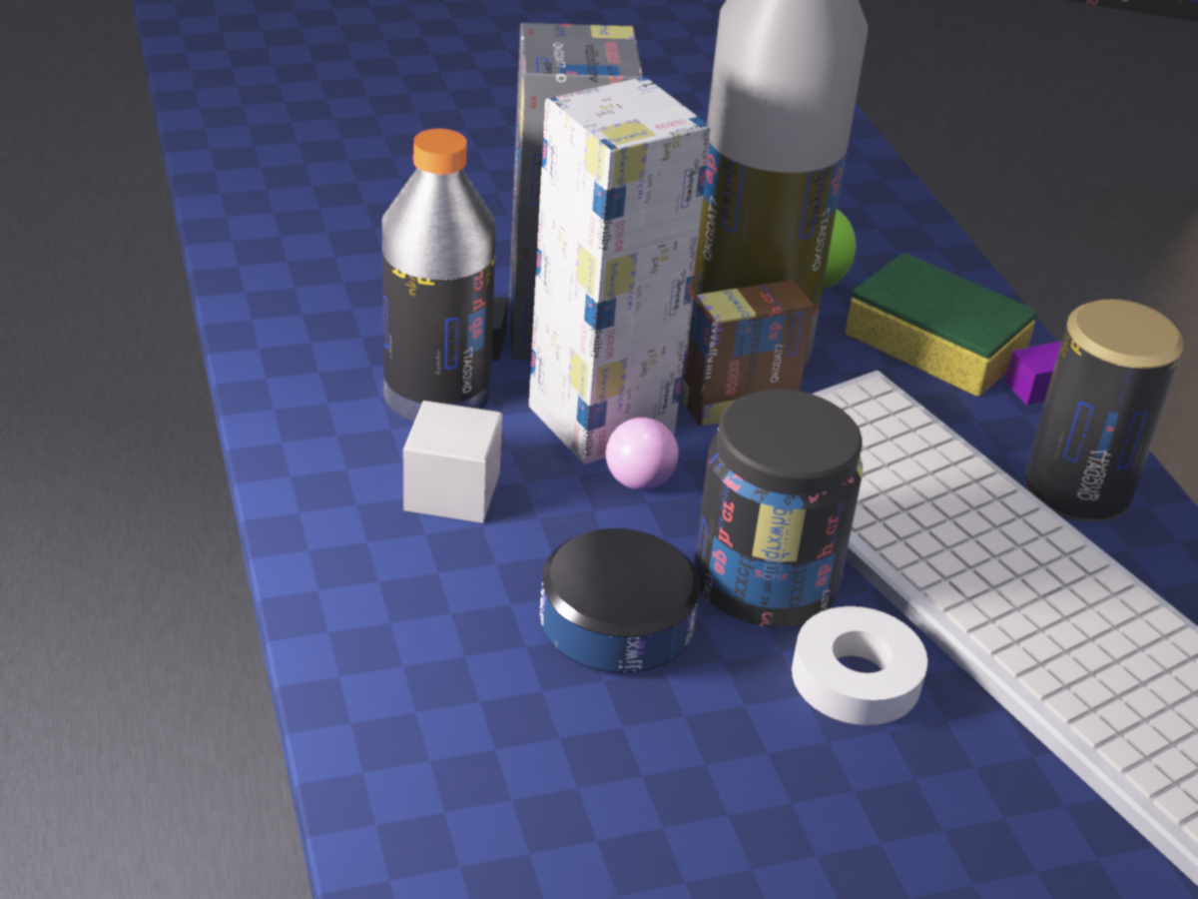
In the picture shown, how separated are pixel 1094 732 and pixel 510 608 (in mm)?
315

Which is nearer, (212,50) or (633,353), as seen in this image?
(633,353)

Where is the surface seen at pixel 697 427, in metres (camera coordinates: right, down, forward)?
(0.062, -0.014, 1.102)

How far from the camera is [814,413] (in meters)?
0.94

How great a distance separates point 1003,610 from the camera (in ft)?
3.15

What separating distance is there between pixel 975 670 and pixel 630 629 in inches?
7.47

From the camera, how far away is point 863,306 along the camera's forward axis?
46.11 inches

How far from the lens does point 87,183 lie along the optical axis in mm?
2718

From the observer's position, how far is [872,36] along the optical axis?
3.34 m

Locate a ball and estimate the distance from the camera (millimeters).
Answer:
(642, 453), 1020 millimeters

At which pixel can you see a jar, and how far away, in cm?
(778, 506), 90.3 cm

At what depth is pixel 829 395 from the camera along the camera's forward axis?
1.11 m

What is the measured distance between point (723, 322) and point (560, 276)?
0.11m

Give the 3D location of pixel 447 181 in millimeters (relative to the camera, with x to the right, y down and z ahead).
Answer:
(-87, -154, 1004)

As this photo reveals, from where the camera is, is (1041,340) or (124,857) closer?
(1041,340)

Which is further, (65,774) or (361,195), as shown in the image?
(65,774)

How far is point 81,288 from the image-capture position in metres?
2.49

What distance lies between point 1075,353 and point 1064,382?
0.073ft

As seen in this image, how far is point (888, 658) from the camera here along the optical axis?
93.3 cm
